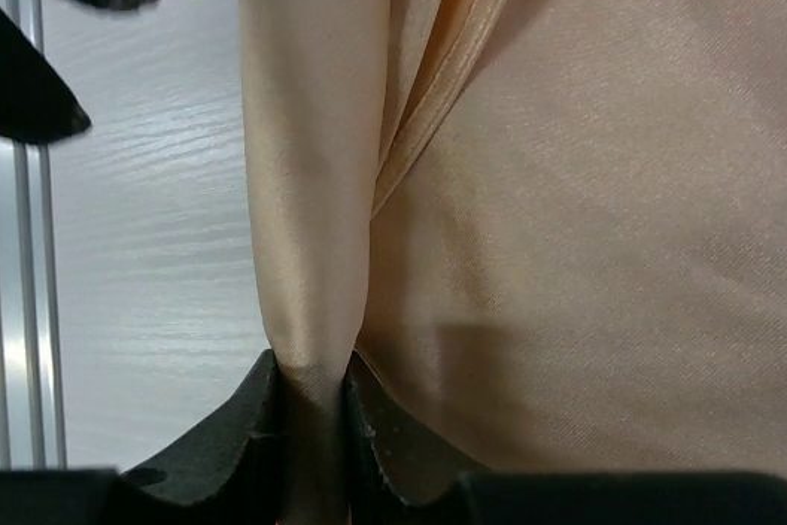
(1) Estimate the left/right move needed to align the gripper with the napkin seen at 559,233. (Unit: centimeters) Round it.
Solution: Should be 5 centimeters right.
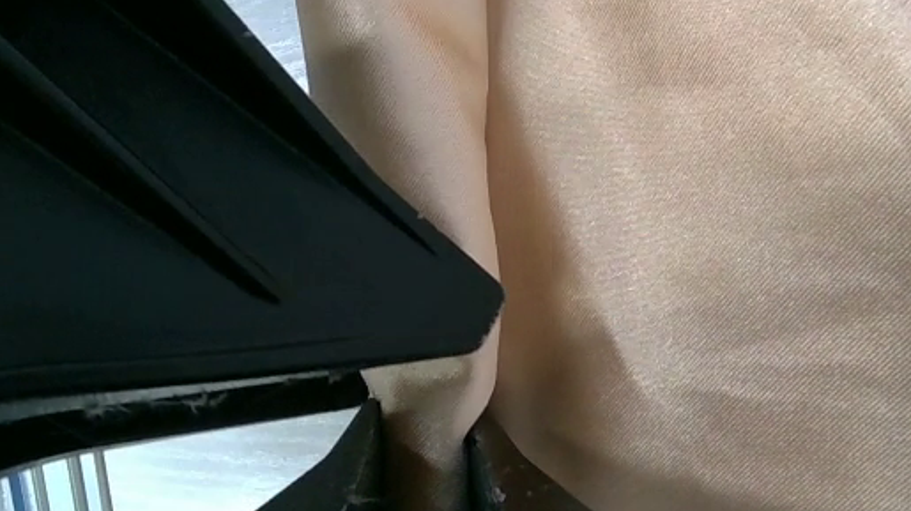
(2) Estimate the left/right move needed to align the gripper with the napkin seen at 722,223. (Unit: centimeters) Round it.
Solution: Should be 5 centimeters right.
